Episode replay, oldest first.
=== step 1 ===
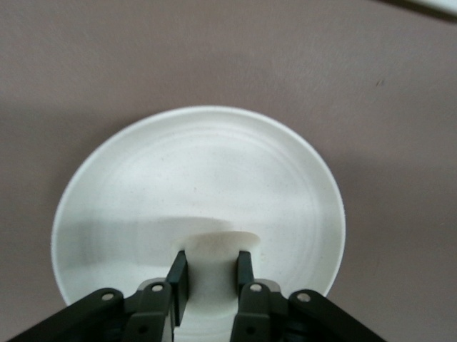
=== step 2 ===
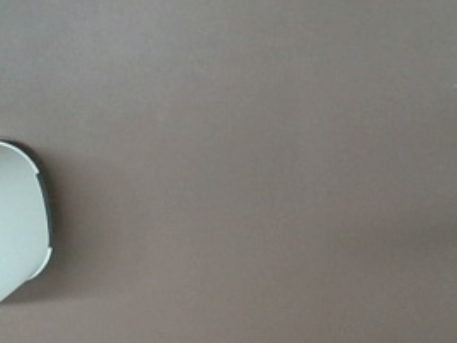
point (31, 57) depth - 59.6 cm
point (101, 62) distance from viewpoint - 59.1 cm
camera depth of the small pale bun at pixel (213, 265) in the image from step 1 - 15.2 cm
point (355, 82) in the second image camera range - 57.2 cm
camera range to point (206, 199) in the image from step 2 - 60.2 cm
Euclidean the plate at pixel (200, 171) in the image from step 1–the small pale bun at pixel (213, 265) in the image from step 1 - 6.3 cm
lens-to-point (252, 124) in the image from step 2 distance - 58.7 cm
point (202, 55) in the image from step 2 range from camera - 58.1 cm
